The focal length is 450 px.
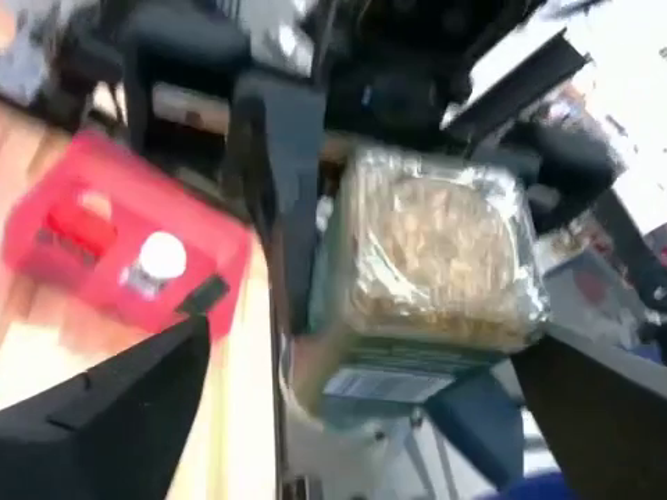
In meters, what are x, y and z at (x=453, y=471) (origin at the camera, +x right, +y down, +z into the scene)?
(0.607, 1.121, 2.272)

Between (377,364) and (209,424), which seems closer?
(377,364)

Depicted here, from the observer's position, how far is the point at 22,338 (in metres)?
0.423

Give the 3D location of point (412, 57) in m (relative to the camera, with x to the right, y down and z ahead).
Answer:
(0.030, -0.073, 0.173)

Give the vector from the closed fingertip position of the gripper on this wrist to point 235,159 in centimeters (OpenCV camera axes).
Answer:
(-4.3, -5.3, 5.5)

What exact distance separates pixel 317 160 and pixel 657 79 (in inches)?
197.74

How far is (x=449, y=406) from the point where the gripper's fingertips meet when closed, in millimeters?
1562

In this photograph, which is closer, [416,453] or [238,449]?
[238,449]

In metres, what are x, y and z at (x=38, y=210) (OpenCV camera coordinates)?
(-0.297, -0.040, 0.441)

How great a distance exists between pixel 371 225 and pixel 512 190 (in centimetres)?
3.5

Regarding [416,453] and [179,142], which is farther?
[416,453]

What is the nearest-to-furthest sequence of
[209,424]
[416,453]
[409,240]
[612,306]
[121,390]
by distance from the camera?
[121,390] → [409,240] → [209,424] → [612,306] → [416,453]

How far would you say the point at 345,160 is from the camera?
181 millimetres

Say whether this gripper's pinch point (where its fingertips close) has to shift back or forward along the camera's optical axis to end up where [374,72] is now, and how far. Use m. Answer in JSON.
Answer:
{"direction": "forward", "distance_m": 0.057}

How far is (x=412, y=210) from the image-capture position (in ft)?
0.319

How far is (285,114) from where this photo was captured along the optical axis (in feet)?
0.477

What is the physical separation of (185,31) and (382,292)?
11.1 cm

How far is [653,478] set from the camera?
6.8 cm

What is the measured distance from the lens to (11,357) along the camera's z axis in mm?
408

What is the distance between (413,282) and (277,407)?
0.555 metres

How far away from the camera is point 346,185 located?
0.104m

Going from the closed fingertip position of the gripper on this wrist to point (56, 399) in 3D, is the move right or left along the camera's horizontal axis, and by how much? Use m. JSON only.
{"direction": "left", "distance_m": 0.048}

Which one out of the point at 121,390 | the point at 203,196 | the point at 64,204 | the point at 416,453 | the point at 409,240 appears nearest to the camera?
the point at 121,390

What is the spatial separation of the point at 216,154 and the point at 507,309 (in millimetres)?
135

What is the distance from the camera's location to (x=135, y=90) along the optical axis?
0.152 m

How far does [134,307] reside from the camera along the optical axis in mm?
484

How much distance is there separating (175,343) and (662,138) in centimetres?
506.2
